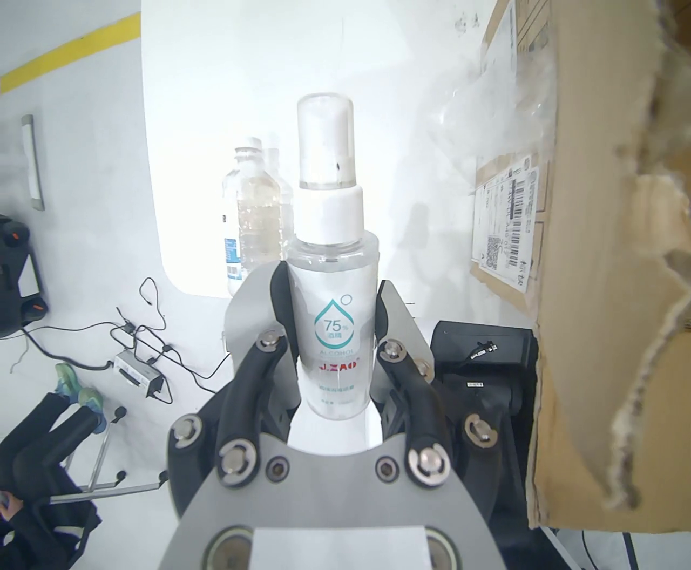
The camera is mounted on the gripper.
Q1. how far between the spray bottle at (329, 237) and pixel (194, 431)
A1. Straight line: 3.0 in.

Q2. please estimate depth for the spray bottle at (329, 237)
A2. Estimated at 3.9 in.

Q3. Please identify which of pixel (75, 348) and pixel (212, 284) is nearest the camera.
A3. It's pixel (212, 284).

Q4. how far apart pixel (106, 93) and pixel (75, 348)
A4. Close to 53.4 in.

Q5. What distance separates pixel (332, 235) from the camera?
A5. Looks like 3.9 in.

